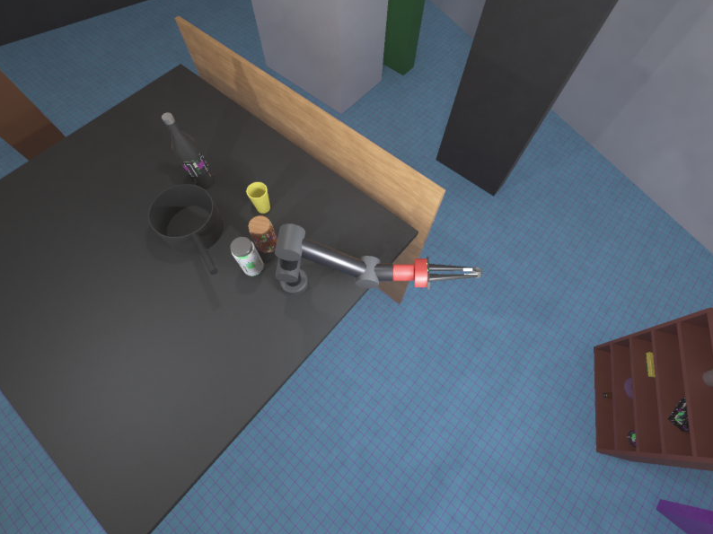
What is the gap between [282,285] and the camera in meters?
1.122

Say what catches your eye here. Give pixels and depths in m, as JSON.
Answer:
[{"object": "cup", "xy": [258, 192], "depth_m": 1.237}, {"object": "jar", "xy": [263, 233], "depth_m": 1.093}]

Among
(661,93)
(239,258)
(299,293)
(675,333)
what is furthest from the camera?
(661,93)

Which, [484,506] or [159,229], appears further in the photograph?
[484,506]

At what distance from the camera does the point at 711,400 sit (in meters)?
1.372

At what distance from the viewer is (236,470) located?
5.791 feet

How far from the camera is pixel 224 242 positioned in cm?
122.0

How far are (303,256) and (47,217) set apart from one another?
101.5cm

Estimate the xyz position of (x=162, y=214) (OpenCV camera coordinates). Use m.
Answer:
(-0.647, -0.174, 1.204)

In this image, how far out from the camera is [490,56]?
1775mm

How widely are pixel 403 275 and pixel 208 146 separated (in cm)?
94.7

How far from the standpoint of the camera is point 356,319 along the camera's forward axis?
2.083 m

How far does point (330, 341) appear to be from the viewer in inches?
79.91

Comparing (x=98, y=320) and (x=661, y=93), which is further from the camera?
(x=661, y=93)

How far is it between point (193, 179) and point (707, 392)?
207.1 cm

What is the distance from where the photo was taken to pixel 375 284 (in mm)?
985

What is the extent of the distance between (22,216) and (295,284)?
39.79 inches

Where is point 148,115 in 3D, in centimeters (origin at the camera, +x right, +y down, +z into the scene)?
(-83.8, -61.1, 145.2)
